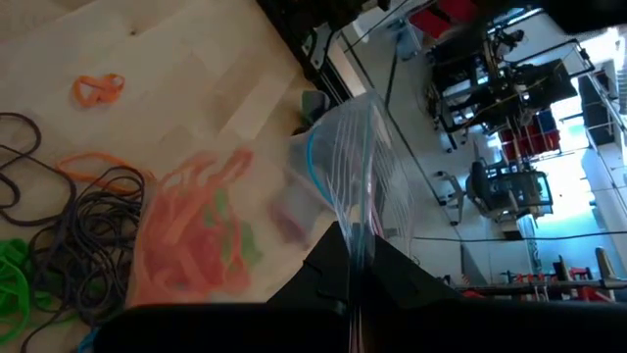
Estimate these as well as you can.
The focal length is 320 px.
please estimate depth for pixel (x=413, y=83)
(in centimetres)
411.1 centimetres
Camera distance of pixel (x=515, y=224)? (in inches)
161.7 inches
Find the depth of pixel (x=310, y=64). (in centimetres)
57.1 centimetres
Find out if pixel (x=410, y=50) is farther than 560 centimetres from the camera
no
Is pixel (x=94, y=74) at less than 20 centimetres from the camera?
no
